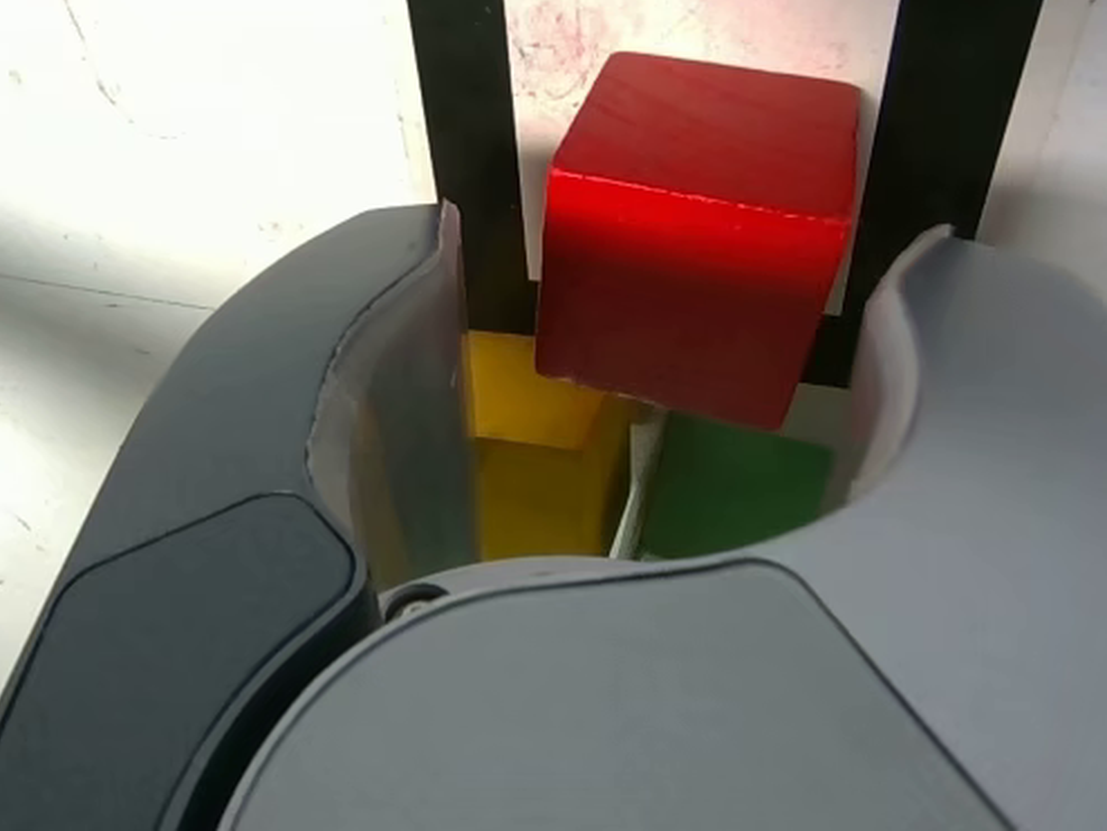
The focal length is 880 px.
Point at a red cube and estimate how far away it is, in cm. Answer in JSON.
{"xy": [704, 180], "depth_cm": 11.7}
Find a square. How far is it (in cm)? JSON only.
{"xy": [803, 3], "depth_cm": 13.3}
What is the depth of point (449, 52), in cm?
15.9
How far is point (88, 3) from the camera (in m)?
0.181
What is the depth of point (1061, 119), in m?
0.131
